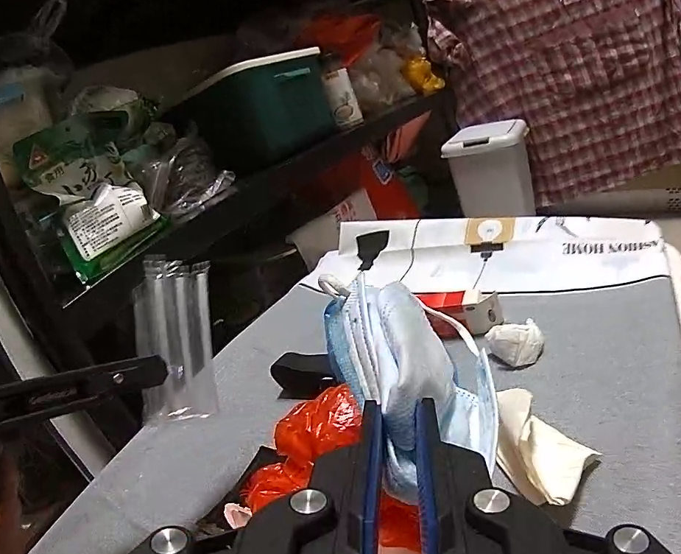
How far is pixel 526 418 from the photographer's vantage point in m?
0.22

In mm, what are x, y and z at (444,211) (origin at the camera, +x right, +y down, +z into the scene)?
(284, -184, 1219)

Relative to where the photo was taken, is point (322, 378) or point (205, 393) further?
point (322, 378)

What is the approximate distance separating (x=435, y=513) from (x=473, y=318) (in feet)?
1.04

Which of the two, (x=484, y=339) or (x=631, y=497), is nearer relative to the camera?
(x=631, y=497)

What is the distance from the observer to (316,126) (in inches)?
30.02

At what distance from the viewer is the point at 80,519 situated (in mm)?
308

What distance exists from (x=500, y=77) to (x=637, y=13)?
42.8 centimetres

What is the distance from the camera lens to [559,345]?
325 mm

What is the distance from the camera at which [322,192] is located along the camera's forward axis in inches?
33.88

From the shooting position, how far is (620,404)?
0.24m

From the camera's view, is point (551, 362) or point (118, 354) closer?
point (551, 362)

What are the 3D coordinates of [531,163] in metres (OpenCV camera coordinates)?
(0.519, -0.323, 1.147)

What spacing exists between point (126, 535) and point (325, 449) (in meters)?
0.22

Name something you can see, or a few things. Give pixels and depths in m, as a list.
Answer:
- blue face masks (398, 339): 0.143 m

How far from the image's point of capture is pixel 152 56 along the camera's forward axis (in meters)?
0.86

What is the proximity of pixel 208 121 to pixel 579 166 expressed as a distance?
0.95 metres

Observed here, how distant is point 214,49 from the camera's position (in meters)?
0.98
